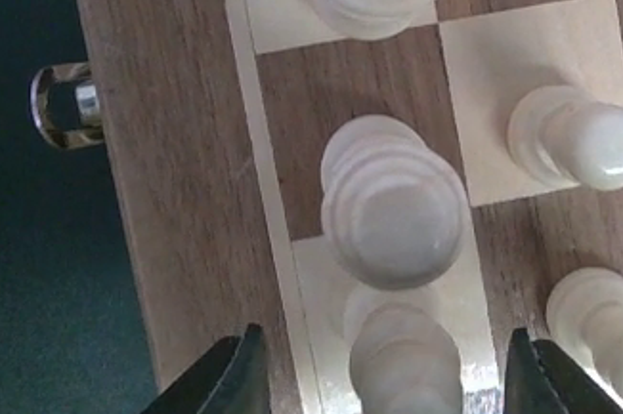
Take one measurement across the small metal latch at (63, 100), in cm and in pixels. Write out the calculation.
Real span ≈ 1.4 cm
Endpoints: (57, 64), (71, 147)
Span in pixels = sqrt((71 - 57)^2 + (147 - 64)^2) = 84 px
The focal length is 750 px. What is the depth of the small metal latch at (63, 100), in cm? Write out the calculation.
Distance from the camera = focal length * real span / span in pixels = 750 * 1.4 / 84 = 12.5 cm
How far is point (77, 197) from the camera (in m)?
0.142
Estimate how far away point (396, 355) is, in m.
0.090
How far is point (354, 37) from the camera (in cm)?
11.9
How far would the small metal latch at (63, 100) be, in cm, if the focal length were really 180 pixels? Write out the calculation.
Distance from the camera = focal length * real span / span in pixels = 180 * 1.4 / 84 = 3.0 cm
